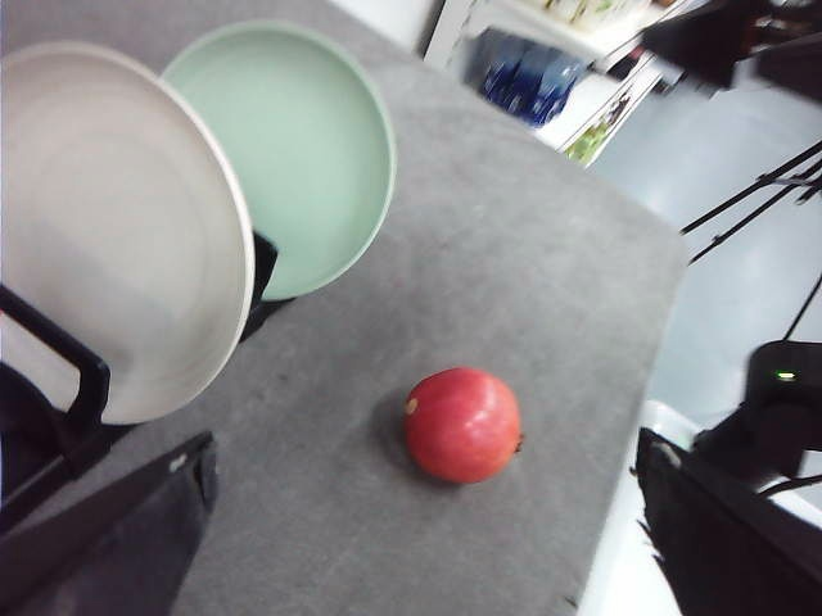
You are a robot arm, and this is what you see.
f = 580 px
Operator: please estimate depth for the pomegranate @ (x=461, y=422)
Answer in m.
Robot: Maybe 0.387 meters.
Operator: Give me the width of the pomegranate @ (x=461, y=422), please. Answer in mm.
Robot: About 83 millimeters, judging by the image.
